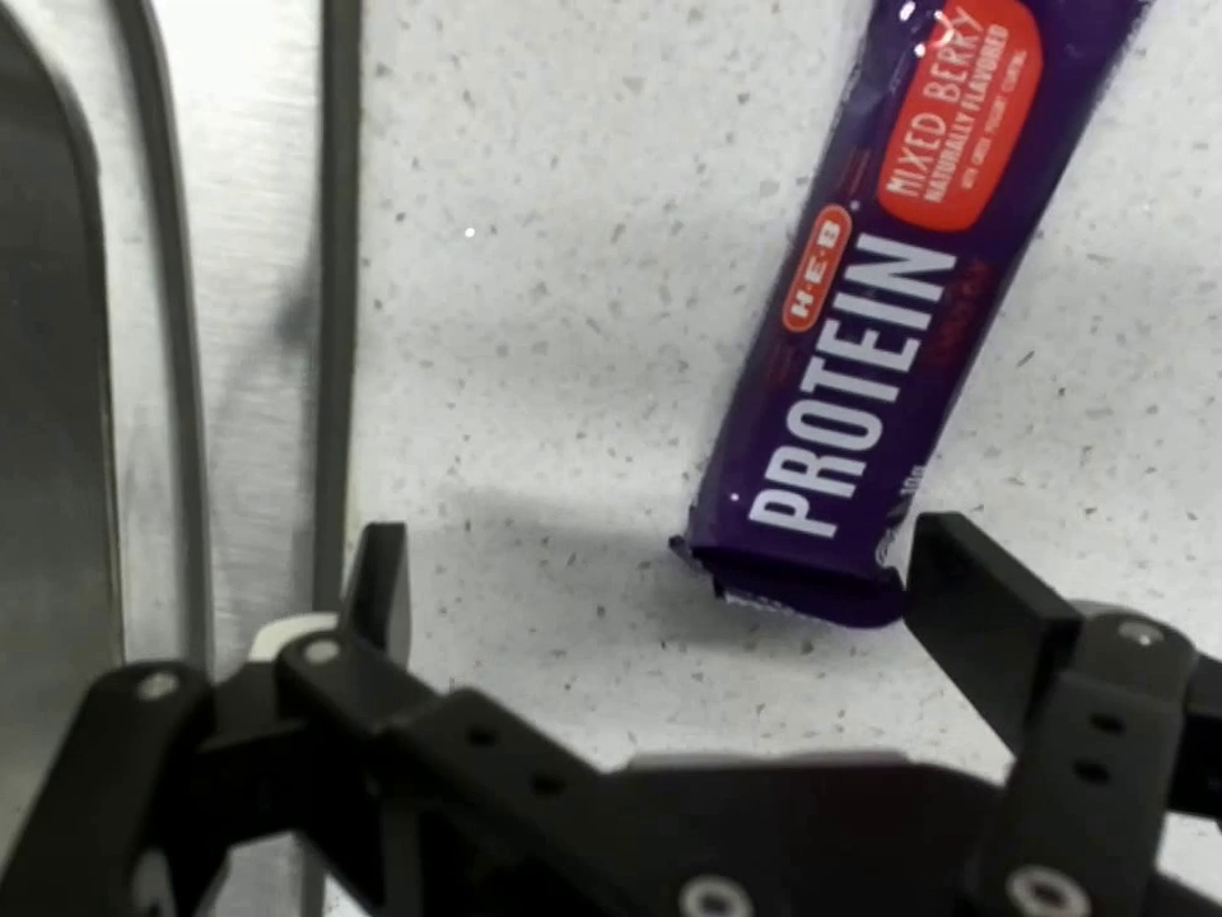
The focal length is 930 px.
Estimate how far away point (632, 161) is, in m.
0.168
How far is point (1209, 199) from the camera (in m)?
0.167
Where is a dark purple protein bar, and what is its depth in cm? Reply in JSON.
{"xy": [980, 71], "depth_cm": 15.0}
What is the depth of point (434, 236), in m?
0.175
